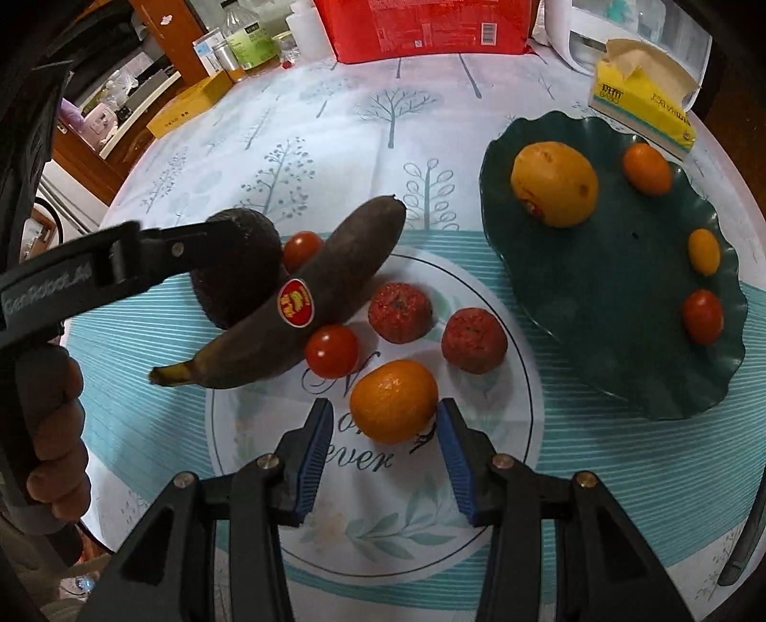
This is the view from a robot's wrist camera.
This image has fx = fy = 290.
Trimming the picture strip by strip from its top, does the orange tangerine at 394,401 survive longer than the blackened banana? yes
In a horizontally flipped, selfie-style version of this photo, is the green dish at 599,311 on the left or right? left
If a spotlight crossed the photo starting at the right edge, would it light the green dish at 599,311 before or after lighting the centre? before
